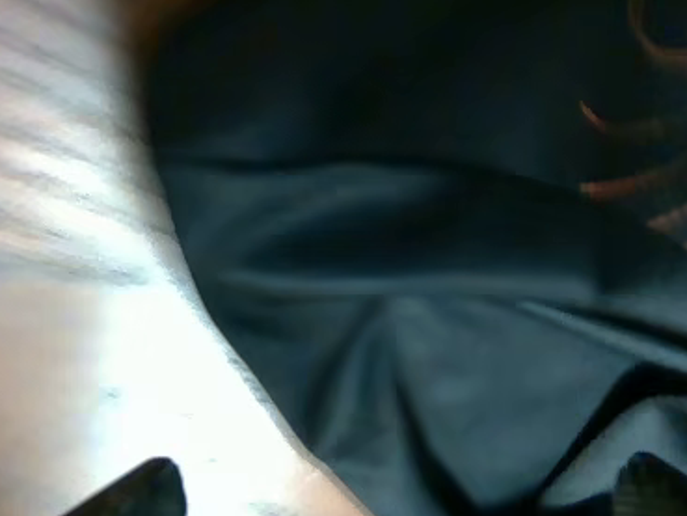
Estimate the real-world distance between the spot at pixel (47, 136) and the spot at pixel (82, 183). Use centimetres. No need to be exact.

Straight-line distance, the spot at pixel (47, 136) to the spot at pixel (82, 183): 1cm.

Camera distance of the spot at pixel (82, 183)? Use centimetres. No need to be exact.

Measured from the camera, the spot at pixel (82, 183) is 11cm away.

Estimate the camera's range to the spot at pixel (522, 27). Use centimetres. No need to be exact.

The spot at pixel (522, 27) has a depth from the camera of 11cm.

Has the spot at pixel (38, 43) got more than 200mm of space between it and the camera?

No

